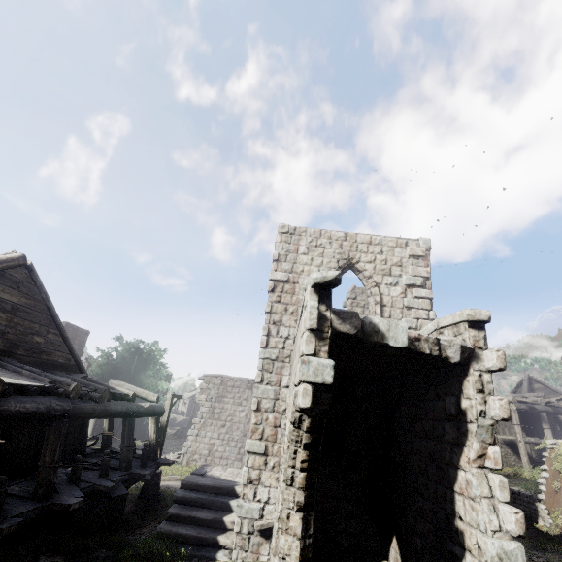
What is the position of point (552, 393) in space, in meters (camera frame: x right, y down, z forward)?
(24.77, 10.31, 28.29)

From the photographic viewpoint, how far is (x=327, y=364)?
4650mm

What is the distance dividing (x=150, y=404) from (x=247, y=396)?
11.4 m

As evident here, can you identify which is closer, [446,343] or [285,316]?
[446,343]

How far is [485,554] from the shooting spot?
4.70 metres

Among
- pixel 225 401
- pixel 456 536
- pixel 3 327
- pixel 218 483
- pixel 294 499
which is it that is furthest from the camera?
pixel 225 401

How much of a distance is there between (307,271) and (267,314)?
2280 millimetres

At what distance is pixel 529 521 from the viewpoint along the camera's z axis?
11982 millimetres

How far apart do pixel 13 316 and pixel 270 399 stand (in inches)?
323

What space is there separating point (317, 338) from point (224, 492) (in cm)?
921

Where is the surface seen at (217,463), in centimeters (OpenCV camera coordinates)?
(-451, 1318, 2180)

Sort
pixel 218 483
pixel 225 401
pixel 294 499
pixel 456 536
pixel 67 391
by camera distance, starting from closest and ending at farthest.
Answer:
pixel 294 499
pixel 456 536
pixel 67 391
pixel 218 483
pixel 225 401

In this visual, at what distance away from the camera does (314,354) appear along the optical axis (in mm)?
4893

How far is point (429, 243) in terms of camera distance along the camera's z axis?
40.5ft

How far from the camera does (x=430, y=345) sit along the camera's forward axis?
5.87m

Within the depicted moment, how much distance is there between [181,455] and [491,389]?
2233 cm

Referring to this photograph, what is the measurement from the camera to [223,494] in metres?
10.8

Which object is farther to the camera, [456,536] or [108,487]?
[108,487]

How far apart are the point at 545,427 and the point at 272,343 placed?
23492mm

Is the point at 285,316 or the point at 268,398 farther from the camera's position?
the point at 285,316

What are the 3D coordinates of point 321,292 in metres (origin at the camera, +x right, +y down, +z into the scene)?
(0.73, 0.22, 5.50)

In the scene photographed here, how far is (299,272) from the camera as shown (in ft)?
38.8

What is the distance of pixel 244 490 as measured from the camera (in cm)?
906
